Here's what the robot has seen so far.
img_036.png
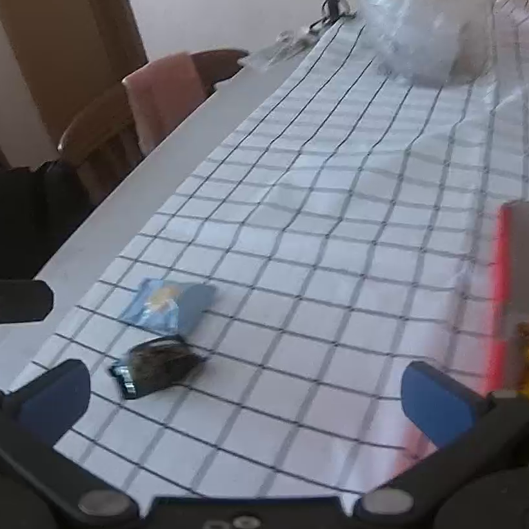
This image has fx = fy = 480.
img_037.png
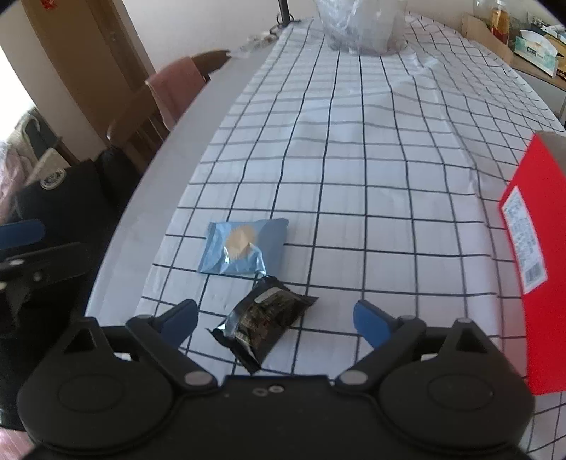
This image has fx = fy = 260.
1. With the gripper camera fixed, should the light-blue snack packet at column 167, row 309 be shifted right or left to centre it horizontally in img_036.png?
right
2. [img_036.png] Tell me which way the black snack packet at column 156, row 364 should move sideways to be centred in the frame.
right
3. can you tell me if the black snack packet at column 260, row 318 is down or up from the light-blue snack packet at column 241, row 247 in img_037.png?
down
